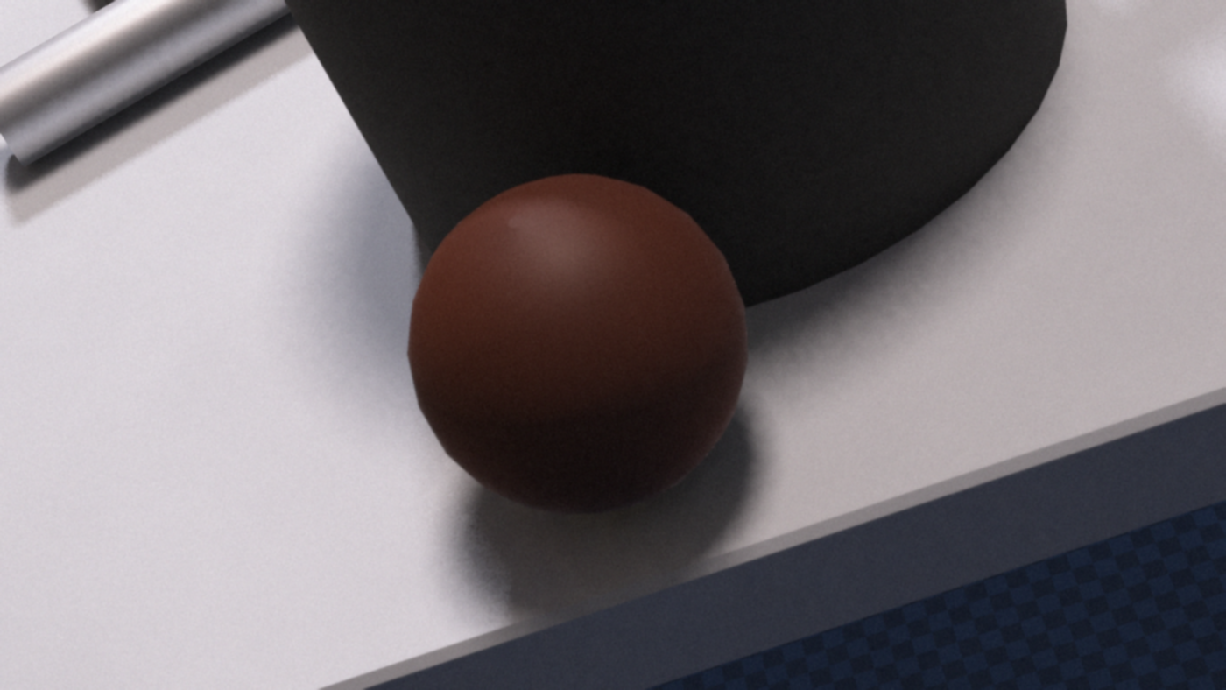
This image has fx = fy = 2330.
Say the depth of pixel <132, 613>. Looks like 0.498 m.
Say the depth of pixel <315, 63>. Looks like 0.630 m.
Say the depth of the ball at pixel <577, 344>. Looks like 0.424 m.
